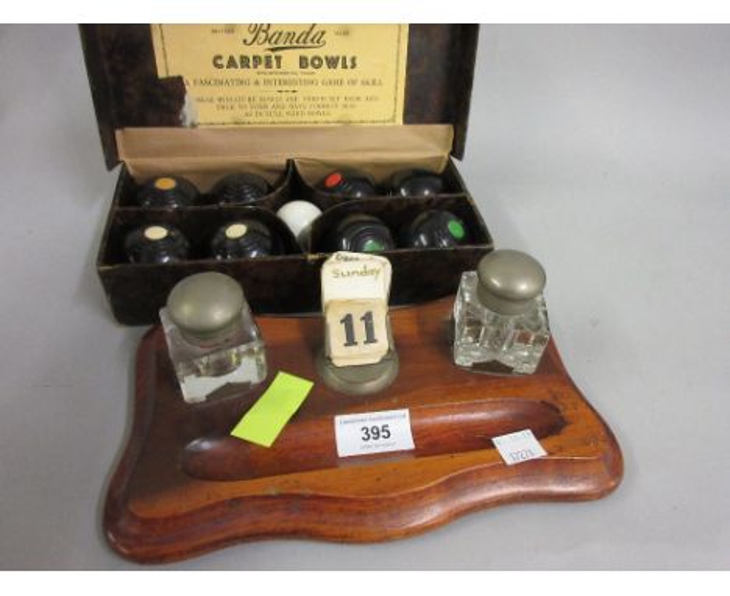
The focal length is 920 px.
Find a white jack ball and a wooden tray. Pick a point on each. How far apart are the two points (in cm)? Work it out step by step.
White jack ball: pixel (300, 219), depth: about 63.3 cm
Wooden tray: pixel (323, 486), depth: about 51.0 cm
Offset in the image plane: about 16.0 cm
Depth offset = 63.3 - 51.0 = 12.3 cm
Distance = sqrt(offset in the image plane^2 + depth offset^2) = sqrt(16.0^2 + 12.3^2) = 20.2 cm
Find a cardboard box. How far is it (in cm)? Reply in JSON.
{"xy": [281, 141], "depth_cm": 66.8}
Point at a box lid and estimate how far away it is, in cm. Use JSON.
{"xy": [275, 60], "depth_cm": 63.0}
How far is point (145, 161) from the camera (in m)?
0.658
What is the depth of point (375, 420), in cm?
54.2
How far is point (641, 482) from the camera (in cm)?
54.1
